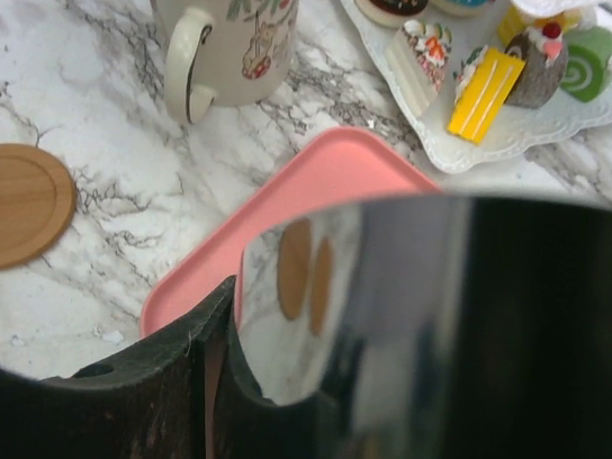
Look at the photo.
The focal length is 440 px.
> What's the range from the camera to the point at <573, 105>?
38.6 cm
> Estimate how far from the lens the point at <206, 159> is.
33.0 cm
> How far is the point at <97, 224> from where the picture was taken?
30.2 cm
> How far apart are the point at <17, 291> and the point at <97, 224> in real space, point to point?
6.2 cm
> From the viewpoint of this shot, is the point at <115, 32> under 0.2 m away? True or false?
false
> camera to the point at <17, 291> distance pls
28.0 cm
